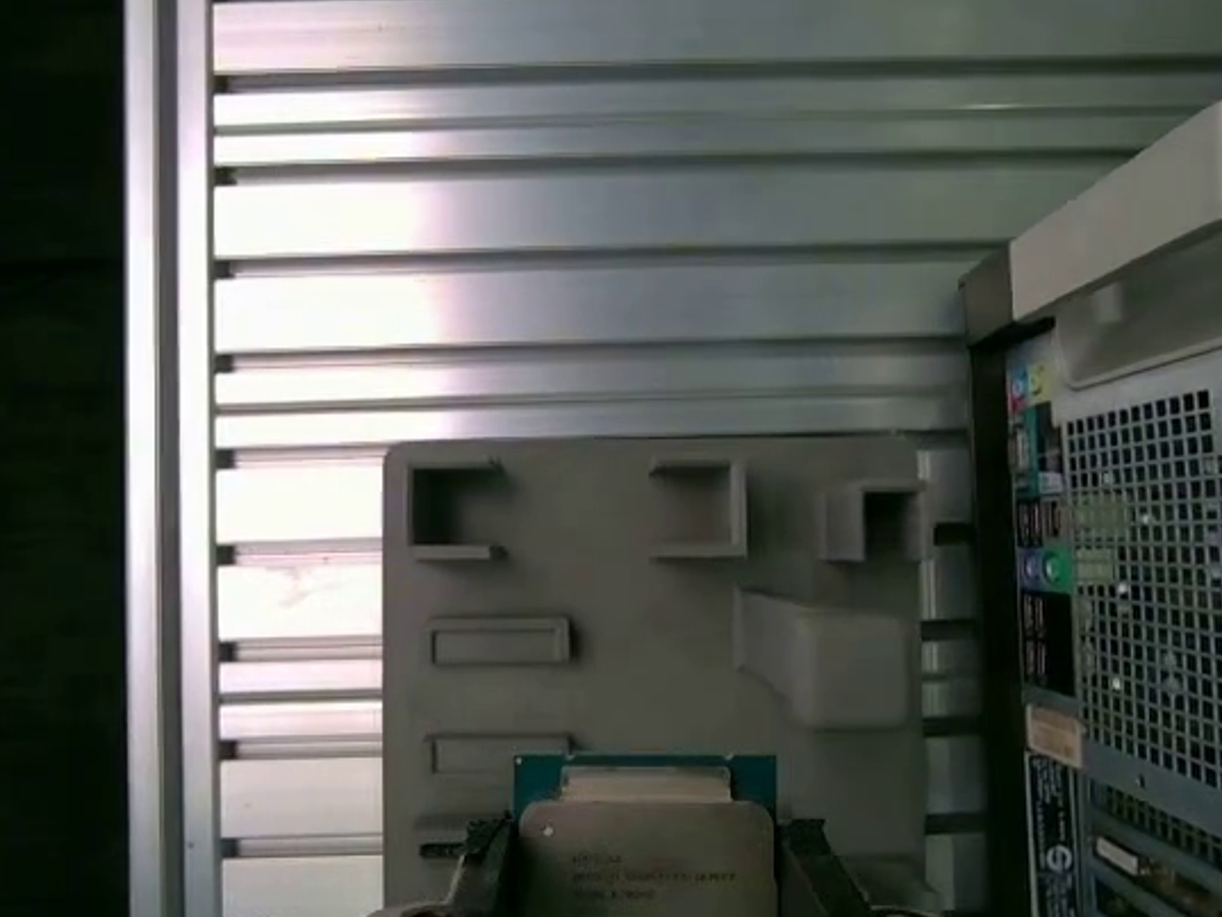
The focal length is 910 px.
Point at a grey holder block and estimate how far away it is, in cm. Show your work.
Position in the image: (838, 663)
Edge pixels: (810, 726), (831, 607)
Span in the image = √((831 - 810)² + (726 - 607)²) = 121 px
True span ≈ 3.1 cm
Distance from the camera = focal length × true span / span in the image = 910 × 3.1 / 121 = 23.3 cm
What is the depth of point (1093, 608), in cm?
30.7
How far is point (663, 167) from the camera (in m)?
0.381
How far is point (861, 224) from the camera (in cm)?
38.0
